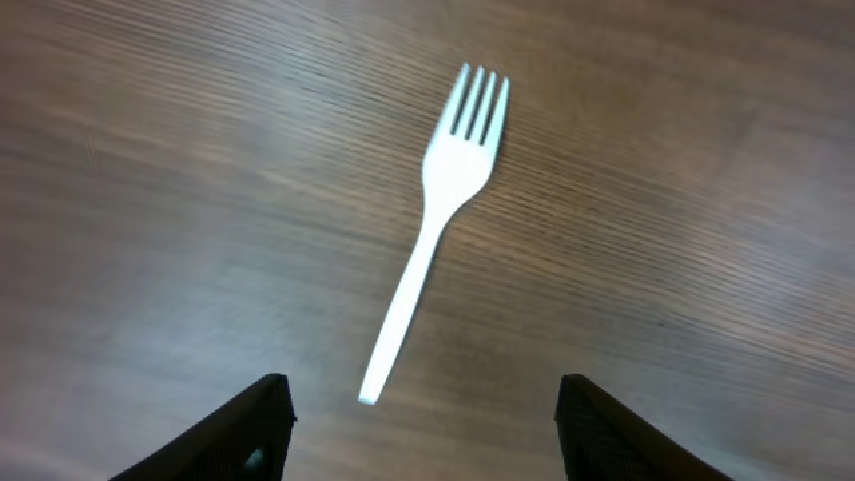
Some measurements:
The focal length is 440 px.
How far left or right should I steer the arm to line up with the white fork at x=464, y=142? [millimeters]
15mm to the right.

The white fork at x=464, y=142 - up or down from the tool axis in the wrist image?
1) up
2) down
1)

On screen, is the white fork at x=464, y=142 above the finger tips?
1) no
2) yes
2)

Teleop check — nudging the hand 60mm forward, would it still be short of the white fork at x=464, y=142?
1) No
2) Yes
2)

